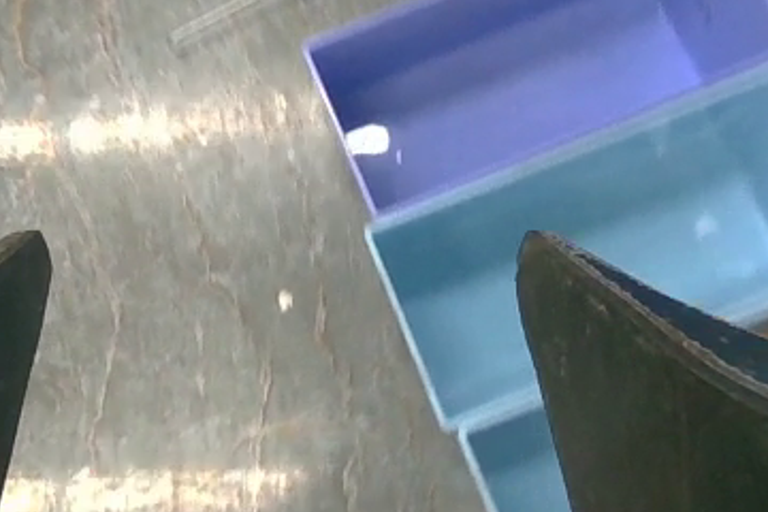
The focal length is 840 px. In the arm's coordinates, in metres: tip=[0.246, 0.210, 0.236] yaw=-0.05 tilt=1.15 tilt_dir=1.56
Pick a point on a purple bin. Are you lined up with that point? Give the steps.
Purple bin: at (647, 7)
Spot straight below the gripper: (327, 336)
Gap right in the image ≈ 0.148 m
Gap up in the image ≈ 0.144 m
Image right, in the arm's axes = (cos(yaw), sin(yaw)) = (cos(-0.05), sin(-0.05)) = (0.999, -0.050)
Image up, in the arm's axes = (-sin(yaw), cos(yaw)) = (0.050, 0.999)
Move = gap right × image right + gap up × image up = 0.148 × (0.999, -0.050) + 0.144 × (0.050, 0.999) = (0.155, 0.136) m
New position = tip + move = (0.246, 0.210) + (0.155, 0.136) = (0.401, 0.346) m
Distance to move = √(0.155² + 0.136²) = 0.206 m
Lined up (within 0.02 m)? 0.206 ≥ 0.02, so no
